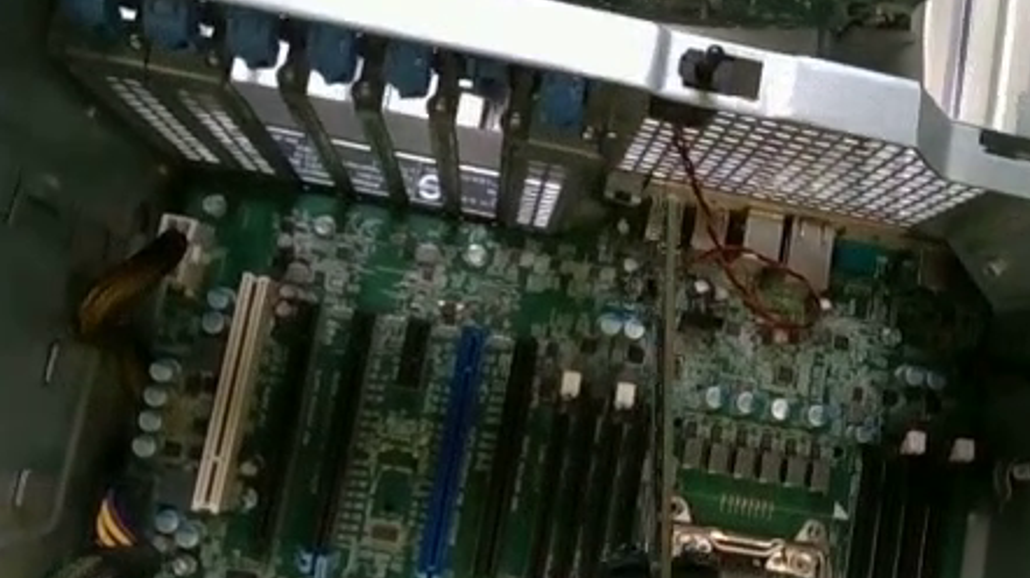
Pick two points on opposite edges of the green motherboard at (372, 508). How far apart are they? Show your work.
Physical size ≈ 26.8 cm
Endpoints: (112, 494), (847, 536)
Size in the image = √((847 - 112)² + (536 - 494)²) = 736 px
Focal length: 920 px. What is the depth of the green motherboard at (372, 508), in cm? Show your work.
Distance = focal length × physical size / size in the image = 920 × 26.8 / 736 = 33.5 cm
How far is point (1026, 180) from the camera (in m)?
0.24
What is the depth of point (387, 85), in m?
0.25
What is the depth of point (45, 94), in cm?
24.2
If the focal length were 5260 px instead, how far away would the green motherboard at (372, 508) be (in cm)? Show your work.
Distance = focal length × physical size / size in the image = 5260 × 26.8 / 736 = 191.5 cm
